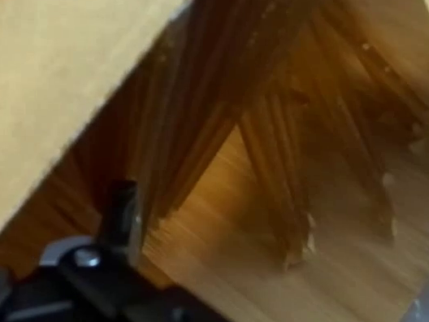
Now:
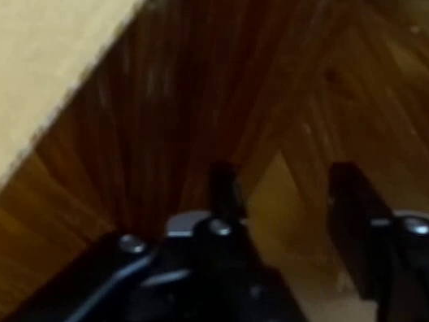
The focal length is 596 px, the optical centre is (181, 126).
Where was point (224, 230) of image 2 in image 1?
on the gripper
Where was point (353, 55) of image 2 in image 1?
[311, 66]
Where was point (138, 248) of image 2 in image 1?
on the gripper
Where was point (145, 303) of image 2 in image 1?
on the gripper
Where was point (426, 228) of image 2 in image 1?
on the gripper
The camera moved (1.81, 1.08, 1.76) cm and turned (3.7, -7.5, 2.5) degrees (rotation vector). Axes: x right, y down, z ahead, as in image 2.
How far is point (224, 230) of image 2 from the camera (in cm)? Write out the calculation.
Match in image 1: it moves with the camera, so can't triangulate
Estimated depth ≈ 12.6 cm
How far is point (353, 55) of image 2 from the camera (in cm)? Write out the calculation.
Match in image 1: (311, 66)
Lens distortion: small
With the camera's turn undone = (311, 66) rotated by (-3.7, 7.5, -2.5) degrees = (393, 96)
Disparity in y = 96 − 55 = 41 px
Pixels from centre = 96 − 126 = -30 px
Depth = (focal length × move down − pixels from centre × move ahead) ÷ disparity = (596 × 1.08 − (-30) × 1.76) ÷ 41 = (643.68 − (-52.8)) ÷ 41 = 696.48 ÷ 41 = 17.0 cm
